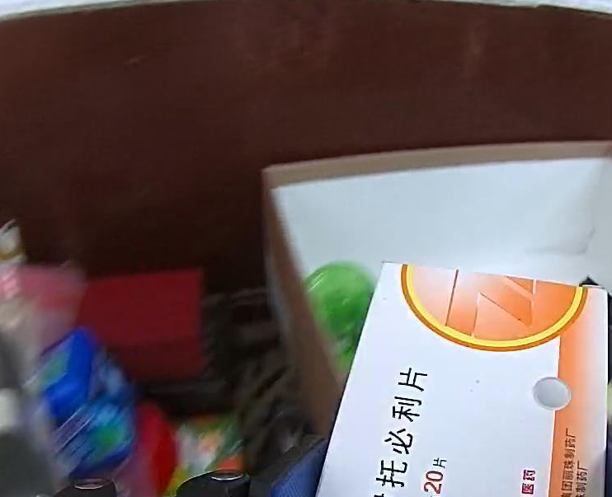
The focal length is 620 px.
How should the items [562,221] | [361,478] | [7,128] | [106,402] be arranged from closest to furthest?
1. [361,478]
2. [106,402]
3. [7,128]
4. [562,221]

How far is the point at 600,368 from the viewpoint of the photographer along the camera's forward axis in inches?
5.15

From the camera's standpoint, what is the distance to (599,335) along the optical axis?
0.450ft

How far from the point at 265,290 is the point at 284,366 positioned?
3.15 inches

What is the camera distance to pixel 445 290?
0.152 metres

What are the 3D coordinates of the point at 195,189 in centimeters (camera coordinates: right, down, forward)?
(-8.0, -4.2, 43.7)

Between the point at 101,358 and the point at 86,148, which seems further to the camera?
the point at 86,148

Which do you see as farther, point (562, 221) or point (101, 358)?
point (562, 221)

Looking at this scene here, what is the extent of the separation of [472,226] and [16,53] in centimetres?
37.7

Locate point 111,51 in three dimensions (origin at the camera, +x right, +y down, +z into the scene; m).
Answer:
(-0.132, -0.127, 0.376)

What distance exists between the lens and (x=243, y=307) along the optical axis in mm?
484

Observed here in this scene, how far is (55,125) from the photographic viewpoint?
38.9 centimetres

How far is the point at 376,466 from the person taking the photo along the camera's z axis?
0.405 feet

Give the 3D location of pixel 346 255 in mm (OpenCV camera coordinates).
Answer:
(31, 5, 481)

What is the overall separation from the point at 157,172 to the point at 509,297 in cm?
32.4

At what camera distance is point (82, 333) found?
12.97 inches

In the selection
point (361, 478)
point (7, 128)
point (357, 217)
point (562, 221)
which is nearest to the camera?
point (361, 478)

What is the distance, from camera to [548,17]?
0.427m

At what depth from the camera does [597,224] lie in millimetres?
517

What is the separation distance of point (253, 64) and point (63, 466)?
0.892 ft

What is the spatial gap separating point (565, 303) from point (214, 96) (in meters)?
0.315

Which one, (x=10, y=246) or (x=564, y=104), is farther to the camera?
(x=564, y=104)

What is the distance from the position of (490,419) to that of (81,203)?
1.195ft
